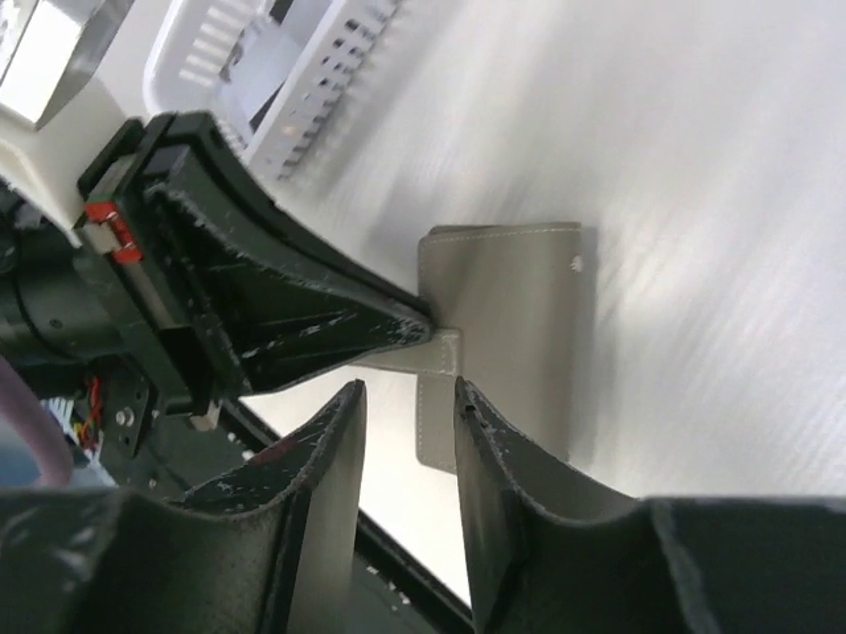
Input: Estimate how far from the lens the long white slotted plastic tray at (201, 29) is. (in cm) Tell me briefly.
Output: I'd estimate 28 centimeters.
Input: how far sideways is the long white slotted plastic tray from the tool tip
(in cm) Tell me briefly.
Output: Close to 12 centimeters to the left.
